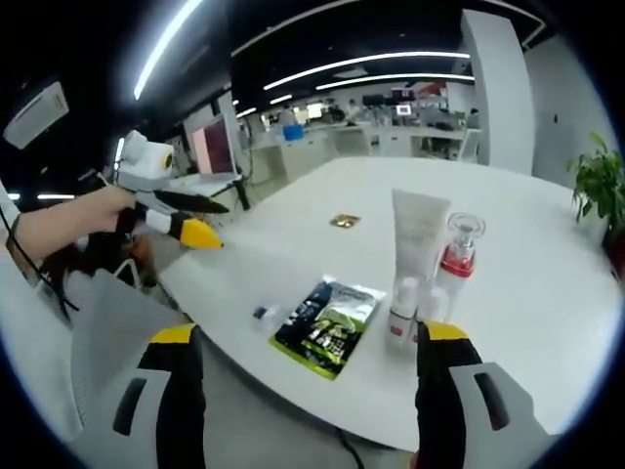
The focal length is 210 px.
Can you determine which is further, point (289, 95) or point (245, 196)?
point (289, 95)

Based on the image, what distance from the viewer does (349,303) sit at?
309 mm

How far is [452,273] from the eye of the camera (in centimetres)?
16.4

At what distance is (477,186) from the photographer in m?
0.570

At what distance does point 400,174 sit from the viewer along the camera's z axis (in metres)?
0.786

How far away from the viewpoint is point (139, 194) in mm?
193

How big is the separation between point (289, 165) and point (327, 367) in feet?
10.176

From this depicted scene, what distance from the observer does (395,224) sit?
0.657 feet

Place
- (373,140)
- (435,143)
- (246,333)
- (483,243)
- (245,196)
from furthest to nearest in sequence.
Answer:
(435,143) > (373,140) > (245,196) > (483,243) > (246,333)

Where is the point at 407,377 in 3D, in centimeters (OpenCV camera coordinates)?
(12.0, 17.3, 18.6)

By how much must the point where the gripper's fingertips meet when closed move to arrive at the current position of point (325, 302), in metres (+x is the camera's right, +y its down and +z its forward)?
(0.016, 0.053, 0.195)

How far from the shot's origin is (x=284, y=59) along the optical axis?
3168mm

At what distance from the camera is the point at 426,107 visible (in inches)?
143.17

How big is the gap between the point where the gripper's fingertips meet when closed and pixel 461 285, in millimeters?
145

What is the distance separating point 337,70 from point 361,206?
520.0 centimetres

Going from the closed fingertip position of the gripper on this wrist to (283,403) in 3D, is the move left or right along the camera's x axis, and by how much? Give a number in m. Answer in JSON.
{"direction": "left", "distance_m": 0.043}

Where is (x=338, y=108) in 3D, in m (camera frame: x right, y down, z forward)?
(0.733, -3.172, 4.451)

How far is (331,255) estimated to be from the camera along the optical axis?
431 mm

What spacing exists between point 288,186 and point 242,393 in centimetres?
83.4

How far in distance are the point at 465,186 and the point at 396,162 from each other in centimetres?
42.8

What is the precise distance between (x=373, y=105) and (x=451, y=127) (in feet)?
8.882

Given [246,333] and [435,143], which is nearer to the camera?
[246,333]

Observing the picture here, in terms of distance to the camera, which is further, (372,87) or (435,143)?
(372,87)

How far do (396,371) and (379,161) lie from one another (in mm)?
1020

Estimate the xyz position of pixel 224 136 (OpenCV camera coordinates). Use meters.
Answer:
(-0.299, -0.349, 0.624)

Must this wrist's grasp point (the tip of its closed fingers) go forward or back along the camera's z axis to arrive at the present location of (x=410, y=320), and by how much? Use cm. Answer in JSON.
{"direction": "forward", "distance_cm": 4.9}

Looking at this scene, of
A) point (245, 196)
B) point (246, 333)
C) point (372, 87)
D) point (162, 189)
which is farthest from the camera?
point (372, 87)
